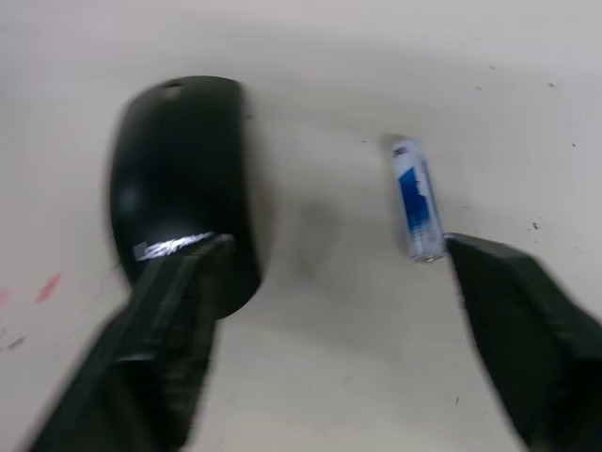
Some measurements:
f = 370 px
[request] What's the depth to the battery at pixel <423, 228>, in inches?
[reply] 5.4 inches from the camera.
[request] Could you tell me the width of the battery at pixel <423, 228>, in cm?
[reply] About 1.2 centimeters across.
